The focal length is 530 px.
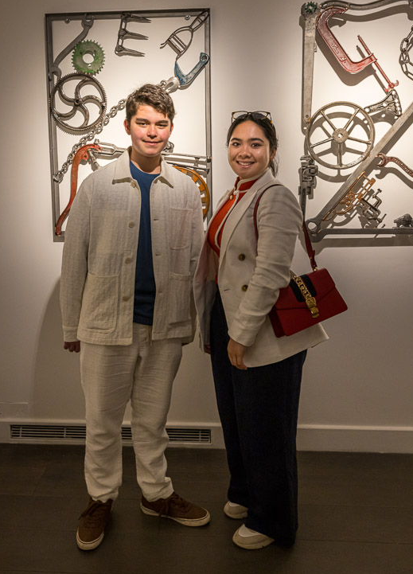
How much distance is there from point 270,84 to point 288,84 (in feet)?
0.26

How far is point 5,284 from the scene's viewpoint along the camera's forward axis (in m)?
2.59

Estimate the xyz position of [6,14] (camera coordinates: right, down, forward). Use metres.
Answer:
(-0.88, -1.20, 2.34)

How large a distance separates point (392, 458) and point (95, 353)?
1.58m

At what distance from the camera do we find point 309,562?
1869mm

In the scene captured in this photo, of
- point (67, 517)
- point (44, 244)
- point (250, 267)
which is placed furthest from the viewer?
point (44, 244)

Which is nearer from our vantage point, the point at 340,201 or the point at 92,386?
the point at 92,386

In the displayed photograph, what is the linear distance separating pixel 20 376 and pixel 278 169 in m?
1.62

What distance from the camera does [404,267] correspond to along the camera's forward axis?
8.20ft

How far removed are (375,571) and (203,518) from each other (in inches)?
25.1

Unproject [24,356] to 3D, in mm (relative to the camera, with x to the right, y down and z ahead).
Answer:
(-910, 345, 2658)

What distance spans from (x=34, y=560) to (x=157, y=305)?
3.25 ft

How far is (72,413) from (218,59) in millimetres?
1837

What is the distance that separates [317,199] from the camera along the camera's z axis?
2443mm

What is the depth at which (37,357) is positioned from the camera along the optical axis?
266 cm

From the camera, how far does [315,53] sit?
7.64ft

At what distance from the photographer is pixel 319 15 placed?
2259 millimetres

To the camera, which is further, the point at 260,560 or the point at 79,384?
the point at 79,384

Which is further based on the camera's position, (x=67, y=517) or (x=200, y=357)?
(x=200, y=357)

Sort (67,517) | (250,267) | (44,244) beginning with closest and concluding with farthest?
(250,267) → (67,517) → (44,244)

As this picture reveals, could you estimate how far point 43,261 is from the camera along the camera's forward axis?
256 cm

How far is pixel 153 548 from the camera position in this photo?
76.3 inches

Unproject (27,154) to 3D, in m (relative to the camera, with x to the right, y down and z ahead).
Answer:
(-0.83, -0.61, 2.47)
